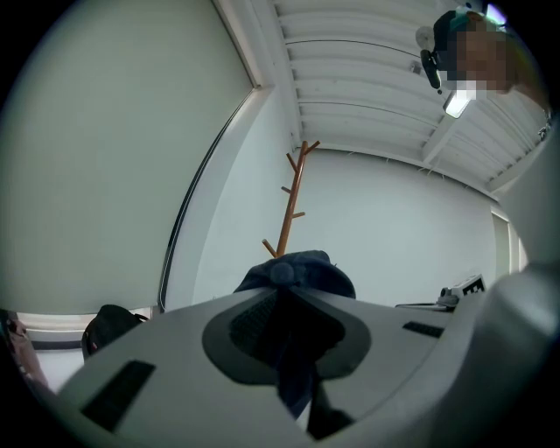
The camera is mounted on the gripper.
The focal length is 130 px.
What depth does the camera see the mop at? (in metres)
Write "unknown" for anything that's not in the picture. unknown
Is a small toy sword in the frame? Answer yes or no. No.
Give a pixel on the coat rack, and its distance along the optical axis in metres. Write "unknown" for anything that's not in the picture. column 290, row 202, 0.52 meters
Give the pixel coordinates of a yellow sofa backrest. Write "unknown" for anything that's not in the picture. unknown
